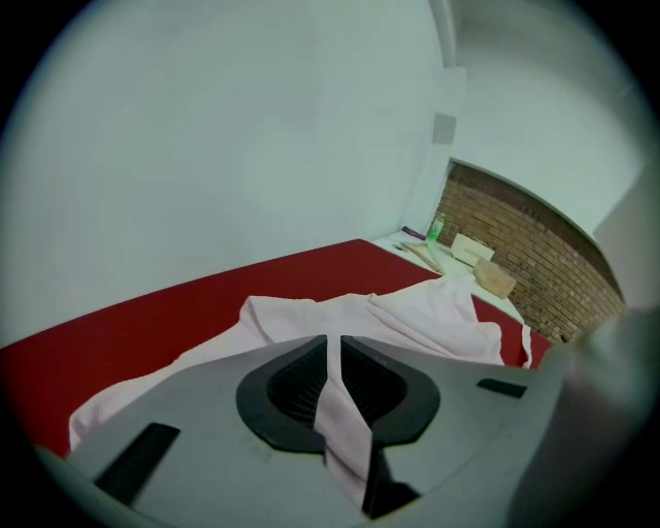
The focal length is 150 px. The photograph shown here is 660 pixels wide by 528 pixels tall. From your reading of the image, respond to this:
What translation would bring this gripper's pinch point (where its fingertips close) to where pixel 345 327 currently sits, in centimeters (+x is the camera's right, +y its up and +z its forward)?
(0.6, -1.9, 5.0)

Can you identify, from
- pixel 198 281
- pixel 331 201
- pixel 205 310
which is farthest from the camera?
pixel 331 201

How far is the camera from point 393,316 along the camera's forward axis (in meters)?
0.188

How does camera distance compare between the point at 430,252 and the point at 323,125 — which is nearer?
the point at 323,125

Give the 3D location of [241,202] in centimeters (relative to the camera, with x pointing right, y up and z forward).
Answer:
(-12.1, 7.8, 18.3)

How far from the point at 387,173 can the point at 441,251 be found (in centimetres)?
56.6

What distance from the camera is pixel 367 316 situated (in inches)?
7.14

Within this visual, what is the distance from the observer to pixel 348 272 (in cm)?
30.4

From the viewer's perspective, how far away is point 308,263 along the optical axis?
11.72 inches

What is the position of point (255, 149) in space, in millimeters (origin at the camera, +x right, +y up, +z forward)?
(-98, 142, 160)

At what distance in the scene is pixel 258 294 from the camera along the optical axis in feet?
0.624

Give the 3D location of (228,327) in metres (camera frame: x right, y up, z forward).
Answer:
(-0.108, -0.069, 0.136)

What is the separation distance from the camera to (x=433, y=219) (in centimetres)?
99.9

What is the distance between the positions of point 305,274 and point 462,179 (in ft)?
4.743

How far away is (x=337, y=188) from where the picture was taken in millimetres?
326

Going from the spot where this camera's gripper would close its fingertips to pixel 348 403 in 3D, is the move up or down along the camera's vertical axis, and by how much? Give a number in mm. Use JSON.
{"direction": "down", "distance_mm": 58}

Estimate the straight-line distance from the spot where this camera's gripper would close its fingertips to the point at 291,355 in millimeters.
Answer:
46

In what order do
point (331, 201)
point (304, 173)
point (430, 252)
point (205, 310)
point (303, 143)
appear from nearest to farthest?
point (205, 310) → point (303, 143) → point (304, 173) → point (331, 201) → point (430, 252)

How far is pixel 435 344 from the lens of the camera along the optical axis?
0.513ft

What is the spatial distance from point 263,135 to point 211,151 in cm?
6.9

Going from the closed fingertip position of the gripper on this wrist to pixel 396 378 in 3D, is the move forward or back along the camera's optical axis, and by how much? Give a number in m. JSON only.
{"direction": "back", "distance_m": 0.054}

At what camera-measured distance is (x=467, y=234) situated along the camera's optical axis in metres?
1.024

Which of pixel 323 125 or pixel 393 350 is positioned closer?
pixel 393 350

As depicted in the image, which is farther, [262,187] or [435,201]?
[435,201]

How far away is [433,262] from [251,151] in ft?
2.009

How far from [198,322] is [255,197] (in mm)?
170

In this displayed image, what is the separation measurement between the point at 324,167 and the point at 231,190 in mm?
175
